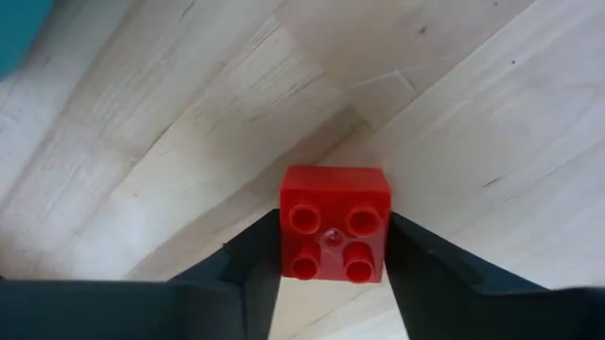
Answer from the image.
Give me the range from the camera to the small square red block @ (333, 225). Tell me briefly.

Its depth is about 89mm.

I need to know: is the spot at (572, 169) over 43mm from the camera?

yes

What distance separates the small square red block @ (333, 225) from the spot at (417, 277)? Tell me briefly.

Approximately 26mm.

